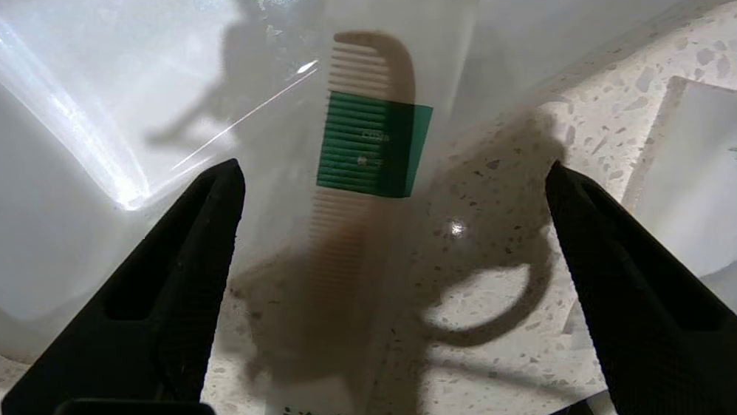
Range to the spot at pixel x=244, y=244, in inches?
6.5 inches

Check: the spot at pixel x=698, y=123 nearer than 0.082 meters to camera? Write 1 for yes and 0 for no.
0

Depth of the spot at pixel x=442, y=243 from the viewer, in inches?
6.1 inches

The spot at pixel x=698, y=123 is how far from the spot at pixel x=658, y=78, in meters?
0.017 meters

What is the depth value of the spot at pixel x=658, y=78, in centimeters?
13.7 centimeters

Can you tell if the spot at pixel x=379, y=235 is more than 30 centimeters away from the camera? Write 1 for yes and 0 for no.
0

